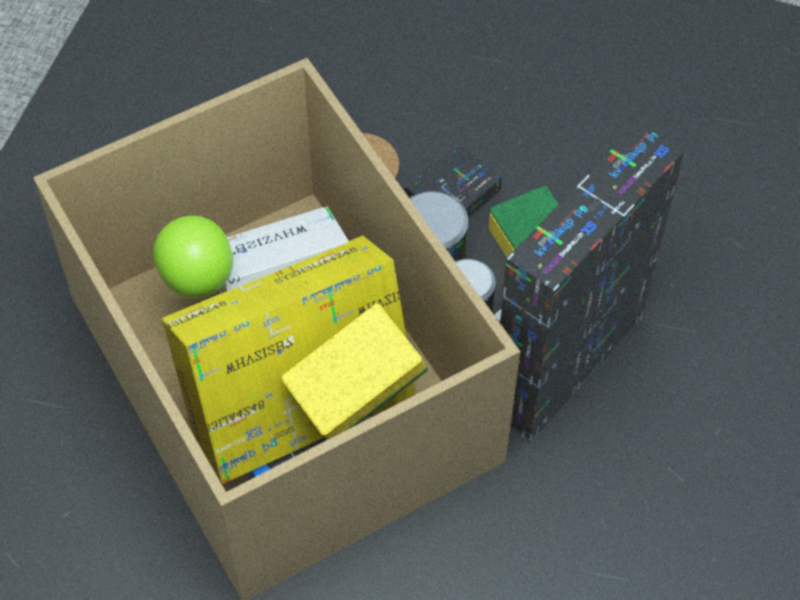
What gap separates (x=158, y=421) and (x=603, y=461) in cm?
45.3

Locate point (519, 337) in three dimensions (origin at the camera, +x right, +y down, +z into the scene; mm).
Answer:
(111, 35, 1466)

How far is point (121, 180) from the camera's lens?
1573mm

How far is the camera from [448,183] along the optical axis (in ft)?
5.746

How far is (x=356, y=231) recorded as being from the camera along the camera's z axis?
168.0 cm

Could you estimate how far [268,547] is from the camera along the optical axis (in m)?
1.448

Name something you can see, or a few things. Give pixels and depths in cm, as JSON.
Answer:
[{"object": "sponge", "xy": [354, 373], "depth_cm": 144.2}]

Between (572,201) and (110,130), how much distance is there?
2.130ft

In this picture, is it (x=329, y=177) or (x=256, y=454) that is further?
(x=329, y=177)

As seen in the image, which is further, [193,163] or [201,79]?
[201,79]

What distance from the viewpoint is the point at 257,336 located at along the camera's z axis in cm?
144.3

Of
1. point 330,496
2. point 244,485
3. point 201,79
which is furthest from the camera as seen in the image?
point 201,79

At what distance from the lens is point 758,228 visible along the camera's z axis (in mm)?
1751

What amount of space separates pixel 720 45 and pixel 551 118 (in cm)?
23.8

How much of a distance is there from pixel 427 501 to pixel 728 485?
304 millimetres

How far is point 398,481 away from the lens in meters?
1.490

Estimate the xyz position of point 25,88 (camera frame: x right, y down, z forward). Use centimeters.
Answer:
(-65.4, -36.9, 274.4)

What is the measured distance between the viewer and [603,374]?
65.00 inches
